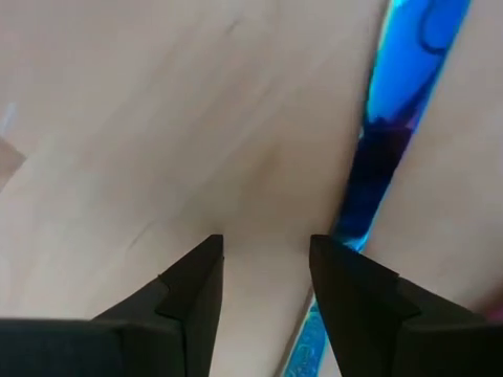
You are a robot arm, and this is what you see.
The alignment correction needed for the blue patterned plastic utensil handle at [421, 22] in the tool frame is 2 inches right and 3 inches up.
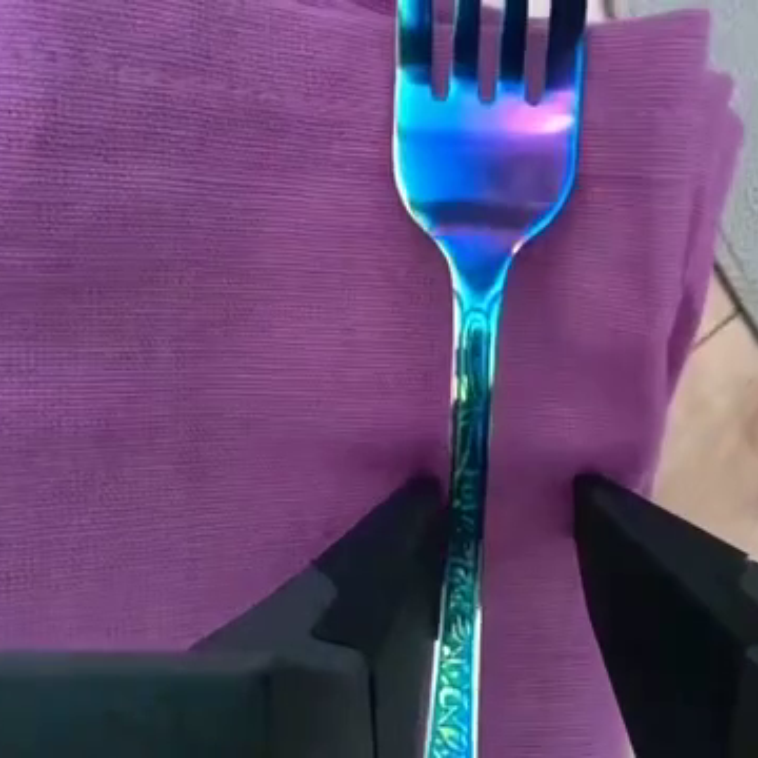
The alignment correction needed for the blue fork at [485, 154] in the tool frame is 0 inches left and 2 inches up.
